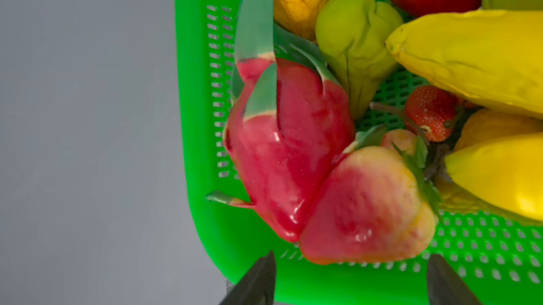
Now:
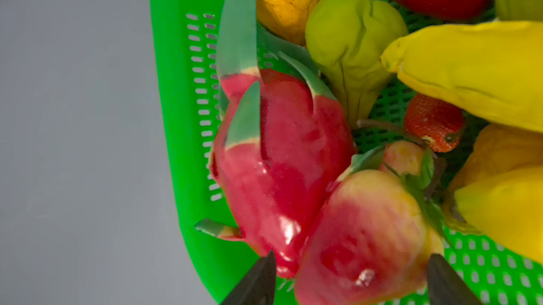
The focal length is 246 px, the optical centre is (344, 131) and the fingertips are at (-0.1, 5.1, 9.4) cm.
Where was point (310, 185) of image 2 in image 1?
[319, 156]
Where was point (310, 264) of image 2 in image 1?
[315, 223]
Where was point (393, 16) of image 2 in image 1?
[394, 16]
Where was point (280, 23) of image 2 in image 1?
[292, 19]
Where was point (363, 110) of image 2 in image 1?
[364, 100]
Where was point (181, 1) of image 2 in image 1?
out of view
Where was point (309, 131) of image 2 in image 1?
[318, 110]
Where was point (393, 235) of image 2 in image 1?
[389, 201]
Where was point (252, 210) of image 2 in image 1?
[265, 176]
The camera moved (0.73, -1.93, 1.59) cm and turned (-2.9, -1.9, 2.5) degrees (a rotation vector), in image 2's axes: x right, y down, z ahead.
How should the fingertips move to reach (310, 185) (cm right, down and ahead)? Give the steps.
Same point in image 1: (319, 156)
Lens distortion: small
With the camera's turn undone = (319, 156) rotated by (2.9, 1.9, -2.5) degrees = (328, 144)
Shift in y = 144 − 185 = -41 px
Pixels from centre = 144 − 131 = 13 px
Depth = (focal length × move down − pixels from centre × move ahead) ÷ shift = (246 × (-1.93) − 13 × 1.59) ÷ (-41) = (-474.78 − 20.67) ÷ (-41) = -495.45 ÷ (-41) = 12.1 cm
Right of the camera ≈ -1.7 cm
Down from the camera ≈ 2.5 cm
Offset = (right, down, depth) − fingertips = (-1.7, 2.5, 12.1) − (-0.1, 5.1, 9.4) = (-1.6, -2.6, 2.7) cm
Would closing now pinch that exact spot? no
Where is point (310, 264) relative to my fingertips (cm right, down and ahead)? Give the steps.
Same point in image 1: (315, 223)
Lens distortion: small
With the camera's turn undone = (315, 223) rotated by (2.9, 1.9, -2.5) degrees = (327, 210)
Shift in y = 210 − 264 = -54 px
Pixels from centre = 210 − 131 = 79 px
Depth = (focal length × move down − pixels from centre × move ahead) ÷ shift = (246 × (-1.93) − 79 × 1.59) ÷ (-54) = (-474.78 − 125.61) ÷ (-54) = -600.39 ÷ (-54) = 11.1 cm
Right of the camera ≈ -1.5 cm
Down from the camera ≈ 5.6 cm
Offset = (right, down, depth) − fingertips = (-1.5, 5.6, 11.1) − (-0.1, 5.1, 9.4) = (-1.4, 0.5, 1.7) cm
Would closing now pinch that exact spot? maybe
